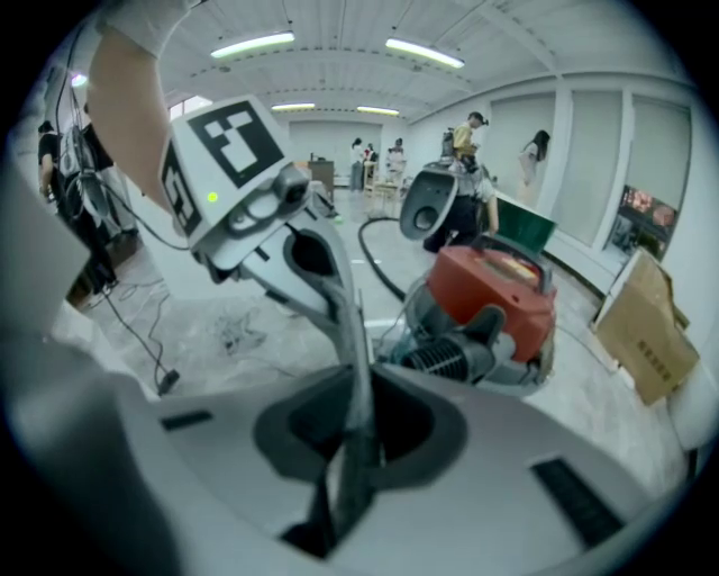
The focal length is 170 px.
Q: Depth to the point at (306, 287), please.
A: Around 13.5 centimeters
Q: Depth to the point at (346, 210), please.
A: Around 246.0 centimeters
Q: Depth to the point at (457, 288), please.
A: Around 19.9 centimeters
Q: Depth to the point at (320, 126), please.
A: Around 485.6 centimeters
